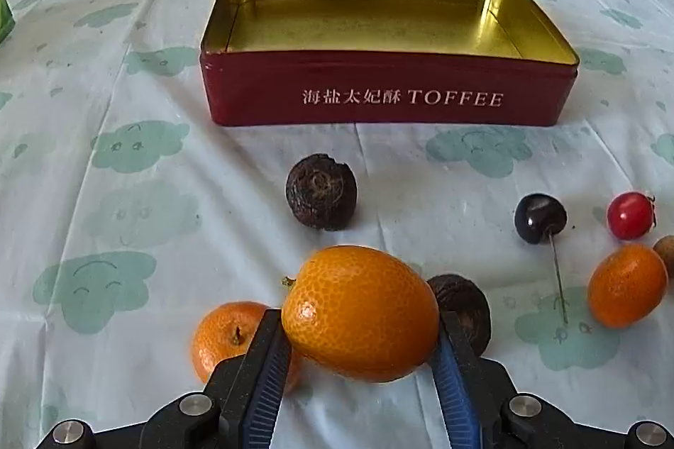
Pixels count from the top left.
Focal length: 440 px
Operator: In image coordinates, must the red toffee tin at pixel column 311, row 34 move up or down to reach the small brown fruit at pixel column 318, row 184?
Robot: down
Operator: Against the small brown fruit at pixel column 318, row 184, is the red tomato at pixel column 630, row 216 positioned right or left in this shot?
Robot: right
Operator: Is the small brown fruit at pixel column 318, row 184 narrow enough to fit in a gripper that opens to 20 mm? Reply YES or NO.
Robot: NO.
Operator: In camera terms, the target is the red toffee tin at pixel column 311, row 34: what left/right, up/down and forward/back move should the red tomato at pixel column 630, row 216 make to get there? Answer in mm. No need to be exact.
Robot: left 189, up 143 and forward 116
Operator: camera-relative depth of the red toffee tin at pixel column 311, row 34 versus the small brown fruit at pixel column 318, row 184: closer or farther?
Robot: farther
